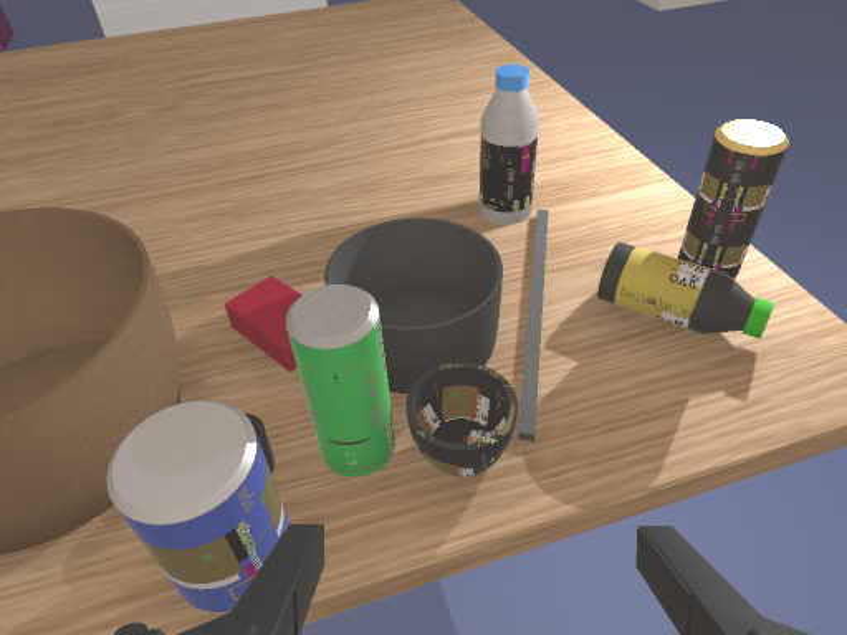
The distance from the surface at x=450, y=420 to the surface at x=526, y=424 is 0.05 m.
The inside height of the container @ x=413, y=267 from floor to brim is 0.07 m.
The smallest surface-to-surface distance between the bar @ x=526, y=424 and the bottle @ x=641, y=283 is 0.05 m.
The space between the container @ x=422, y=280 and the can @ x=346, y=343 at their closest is 0.03 m.
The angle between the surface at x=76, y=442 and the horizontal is 86°.
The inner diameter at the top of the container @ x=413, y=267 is 0.13 m.
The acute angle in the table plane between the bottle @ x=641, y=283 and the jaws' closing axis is 32°.
